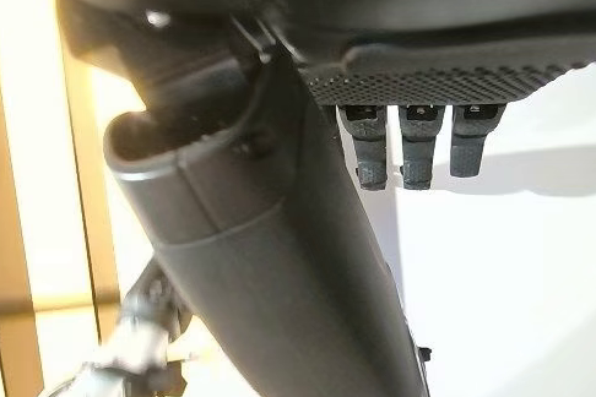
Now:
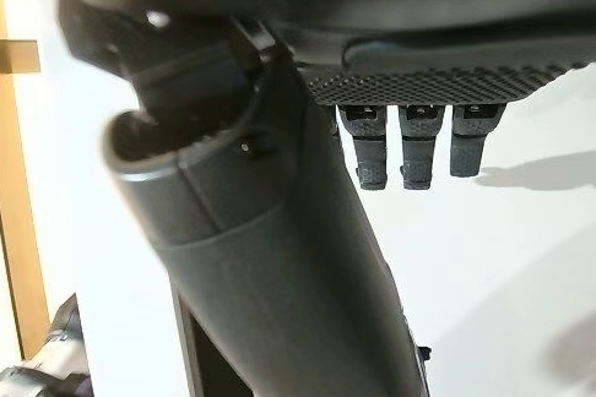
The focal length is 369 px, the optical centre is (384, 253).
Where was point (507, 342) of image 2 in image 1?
[571, 314]
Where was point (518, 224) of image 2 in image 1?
out of view
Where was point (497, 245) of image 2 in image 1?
[576, 215]
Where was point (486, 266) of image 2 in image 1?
[562, 235]
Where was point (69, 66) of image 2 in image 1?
out of view
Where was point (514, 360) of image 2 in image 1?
[576, 333]
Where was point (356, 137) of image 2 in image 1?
on the gripper
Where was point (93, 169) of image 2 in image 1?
hidden
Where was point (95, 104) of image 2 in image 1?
hidden
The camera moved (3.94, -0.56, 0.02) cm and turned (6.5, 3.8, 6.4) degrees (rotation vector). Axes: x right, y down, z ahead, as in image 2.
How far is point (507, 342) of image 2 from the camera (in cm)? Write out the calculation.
Match in image 1: (571, 314)
Lens distortion: small
Corrected for the turn = (571, 314) rotated by (-6.5, -3.8, -6.4) degrees = (553, 335)
Disparity in x = 553 - 507 = 46 px
Pixels from centre = 553 - 384 = 169 px
Depth = (focal length · move right - pixels from centre · move ahead) / disparity = (369 · 3.94 - 169 · 0.02) / 46 = (1453.86 - 3.38) / 46 = 1450.48 / 46 = 31.5 cm
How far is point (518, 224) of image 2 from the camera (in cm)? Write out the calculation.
Match in image 1: out of view, so can't triangulate
Depth by eye ≈ 33.8 cm
